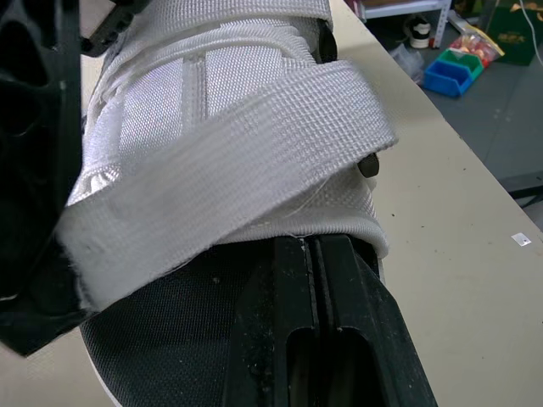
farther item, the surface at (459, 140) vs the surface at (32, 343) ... surface at (459, 140)
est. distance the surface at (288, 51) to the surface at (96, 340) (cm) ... 10
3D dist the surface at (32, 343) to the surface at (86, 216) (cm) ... 3
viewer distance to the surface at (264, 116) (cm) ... 7
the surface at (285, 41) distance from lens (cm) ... 10
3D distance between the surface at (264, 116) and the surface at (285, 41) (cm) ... 4
